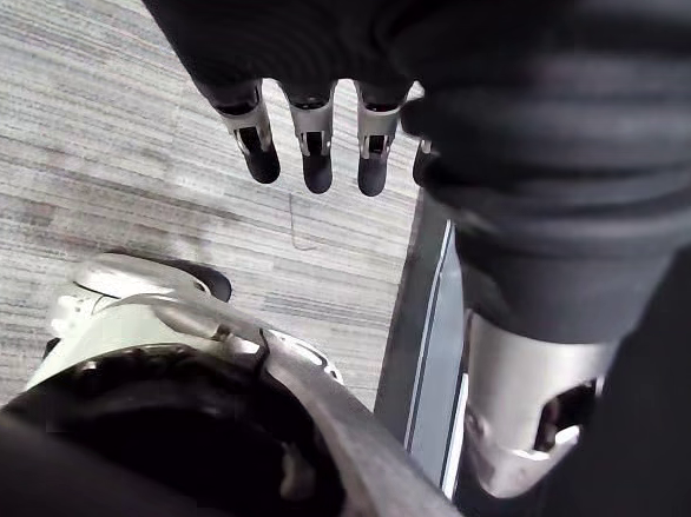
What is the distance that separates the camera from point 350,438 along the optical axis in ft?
0.30

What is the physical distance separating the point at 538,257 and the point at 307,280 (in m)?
0.60

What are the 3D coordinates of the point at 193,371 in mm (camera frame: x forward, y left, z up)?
(137, 57, -43)

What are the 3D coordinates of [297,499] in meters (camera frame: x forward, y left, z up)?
(0.090, 0.012, -0.062)

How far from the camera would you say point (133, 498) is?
0.06 meters

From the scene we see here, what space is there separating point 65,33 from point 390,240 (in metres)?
0.59

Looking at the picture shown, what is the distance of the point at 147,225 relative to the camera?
1.836ft

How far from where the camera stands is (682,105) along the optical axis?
4.7cm

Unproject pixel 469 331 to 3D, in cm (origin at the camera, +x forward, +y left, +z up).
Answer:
(8.8, -3.1, -1.8)

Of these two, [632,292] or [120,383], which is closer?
[632,292]

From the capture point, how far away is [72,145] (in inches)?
20.77

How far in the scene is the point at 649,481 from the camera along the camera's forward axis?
492 mm

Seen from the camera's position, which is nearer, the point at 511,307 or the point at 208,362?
the point at 511,307

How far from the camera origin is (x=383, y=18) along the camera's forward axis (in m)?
0.06

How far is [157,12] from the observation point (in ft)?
0.27

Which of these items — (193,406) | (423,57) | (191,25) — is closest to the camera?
(423,57)

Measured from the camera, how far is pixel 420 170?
0.08m

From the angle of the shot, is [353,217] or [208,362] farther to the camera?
[353,217]

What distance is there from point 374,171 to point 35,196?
0.55 m

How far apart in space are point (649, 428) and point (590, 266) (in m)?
0.65

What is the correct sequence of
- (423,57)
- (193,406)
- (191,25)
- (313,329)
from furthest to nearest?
(313,329) → (193,406) → (191,25) → (423,57)

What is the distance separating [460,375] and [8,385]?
66.8 cm
